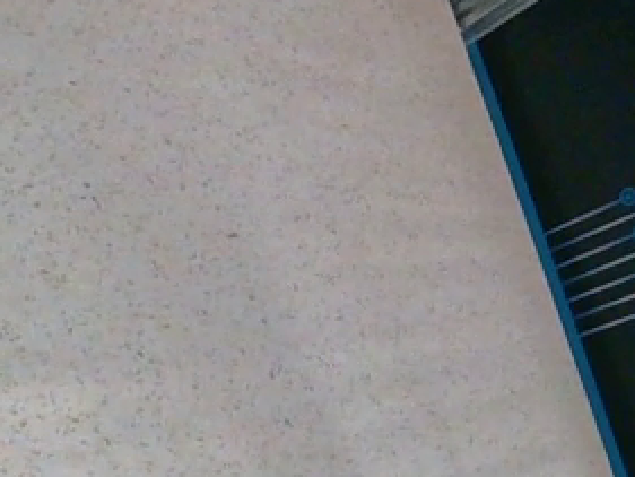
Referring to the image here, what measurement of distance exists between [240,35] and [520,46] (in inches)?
15.15

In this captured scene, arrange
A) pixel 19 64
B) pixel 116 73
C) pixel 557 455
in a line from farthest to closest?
pixel 557 455, pixel 116 73, pixel 19 64

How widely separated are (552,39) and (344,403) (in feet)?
1.644

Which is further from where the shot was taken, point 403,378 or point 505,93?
point 505,93

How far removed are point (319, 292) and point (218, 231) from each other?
9.2 cm

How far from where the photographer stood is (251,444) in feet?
1.741

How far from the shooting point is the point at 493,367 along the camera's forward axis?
2.439 feet

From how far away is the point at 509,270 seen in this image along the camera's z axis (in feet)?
2.701

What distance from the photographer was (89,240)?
508mm

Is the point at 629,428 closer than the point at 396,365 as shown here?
No

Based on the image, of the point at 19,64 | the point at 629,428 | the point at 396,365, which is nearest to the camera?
the point at 19,64

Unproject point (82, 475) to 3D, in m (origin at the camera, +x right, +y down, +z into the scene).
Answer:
(-0.120, 0.122, 0.446)

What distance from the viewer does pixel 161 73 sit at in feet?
1.976

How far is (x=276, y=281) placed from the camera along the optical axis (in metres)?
0.602

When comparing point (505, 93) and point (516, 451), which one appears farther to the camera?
point (505, 93)

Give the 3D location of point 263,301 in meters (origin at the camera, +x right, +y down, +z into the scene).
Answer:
(-0.036, 0.042, 0.586)

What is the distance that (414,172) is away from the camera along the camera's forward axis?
0.772 m

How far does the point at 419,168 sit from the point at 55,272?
387mm

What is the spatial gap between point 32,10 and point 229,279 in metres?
0.206

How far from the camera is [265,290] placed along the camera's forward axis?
59.0cm

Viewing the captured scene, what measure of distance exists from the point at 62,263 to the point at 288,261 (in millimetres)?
177

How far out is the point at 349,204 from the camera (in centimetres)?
69.0

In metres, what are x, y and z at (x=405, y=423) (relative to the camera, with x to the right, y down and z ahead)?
(0.064, 0.135, 0.637)
